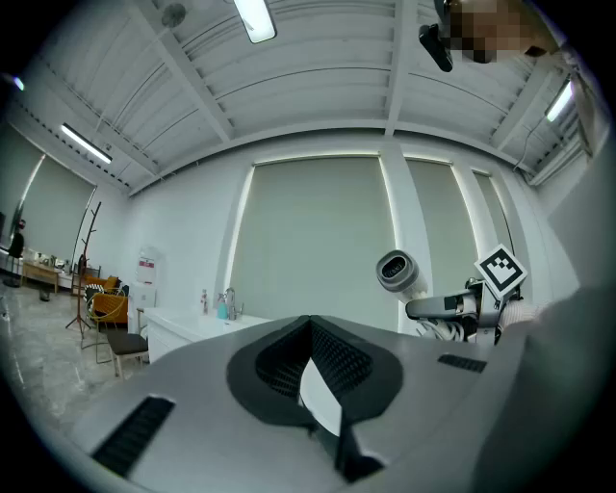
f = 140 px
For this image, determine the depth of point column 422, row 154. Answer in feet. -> 4.2
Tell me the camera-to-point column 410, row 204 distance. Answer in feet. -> 3.8
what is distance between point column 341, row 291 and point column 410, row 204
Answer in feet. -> 3.3
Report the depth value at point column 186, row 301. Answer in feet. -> 3.8
